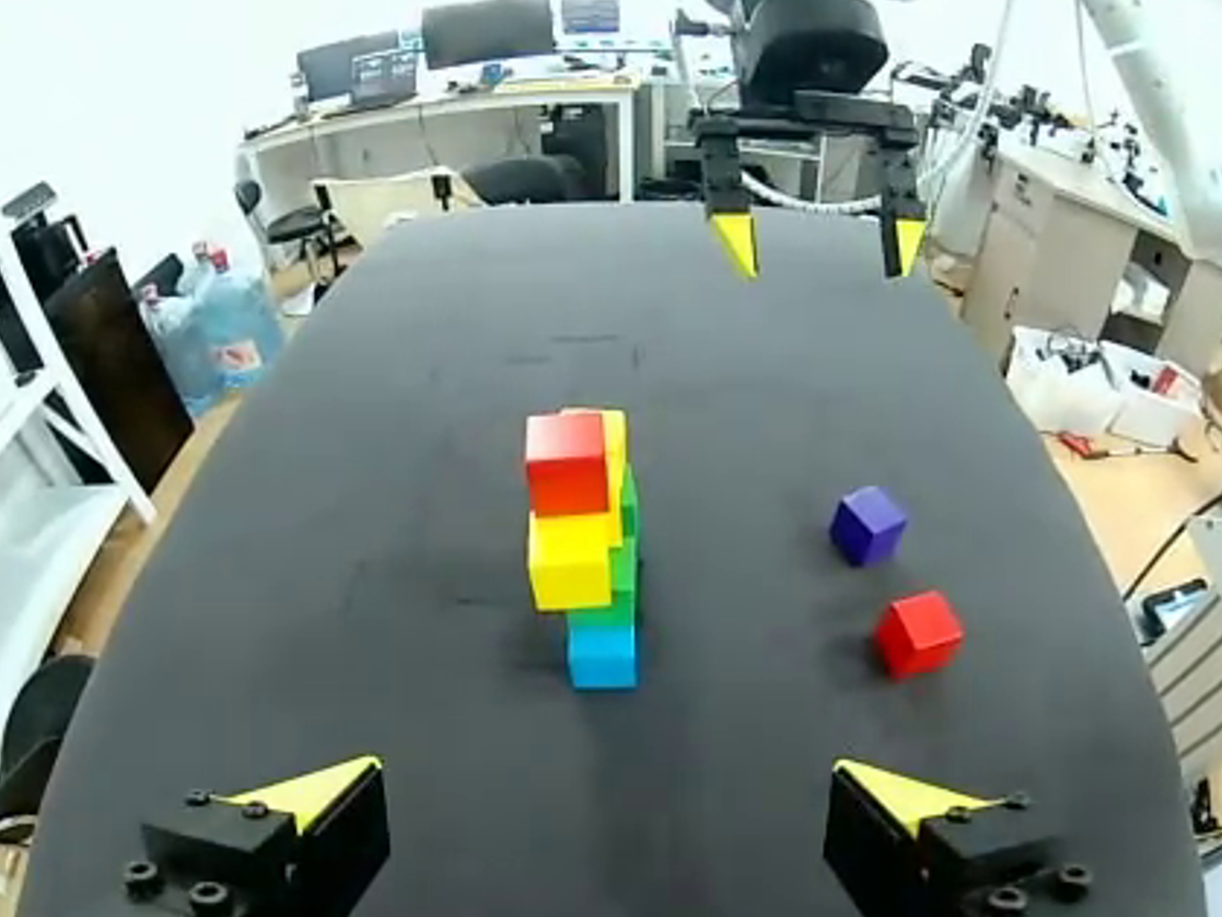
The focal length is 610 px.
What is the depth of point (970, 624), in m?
0.304
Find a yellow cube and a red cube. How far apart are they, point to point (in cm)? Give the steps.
Yellow cube: at (565, 548), depth ≈ 23.3 cm
Red cube: at (565, 443), depth ≈ 22.9 cm
Offset in the image plane ≈ 4.0 cm
Depth offset = 23.3 − 22.9 = 0.4 cm
Distance = √(offset in the image plane² + depth offset²) = √(4.0² + 0.4²) = 4.0 cm
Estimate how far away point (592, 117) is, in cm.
199.3
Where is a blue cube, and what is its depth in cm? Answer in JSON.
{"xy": [597, 647], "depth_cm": 27.2}
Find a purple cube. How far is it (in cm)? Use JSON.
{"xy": [871, 525], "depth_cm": 31.3}
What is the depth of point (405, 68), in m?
1.942
